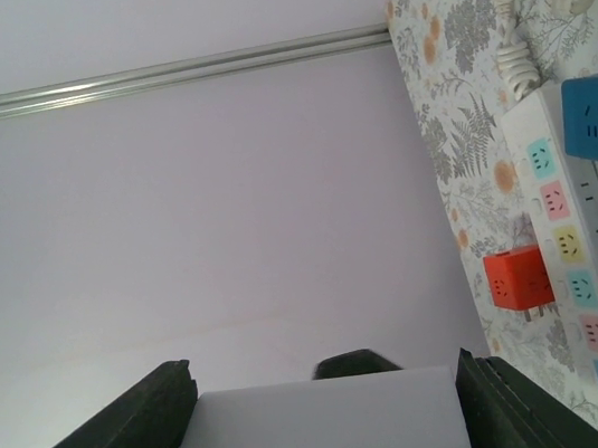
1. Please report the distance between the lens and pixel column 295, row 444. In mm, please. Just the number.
89
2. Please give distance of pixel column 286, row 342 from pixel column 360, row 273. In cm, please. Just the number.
16.5
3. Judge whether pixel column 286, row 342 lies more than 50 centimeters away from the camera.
yes
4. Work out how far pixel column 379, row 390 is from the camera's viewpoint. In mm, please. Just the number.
96
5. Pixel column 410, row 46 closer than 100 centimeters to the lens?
yes
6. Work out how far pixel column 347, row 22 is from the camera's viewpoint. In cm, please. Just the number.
84.4
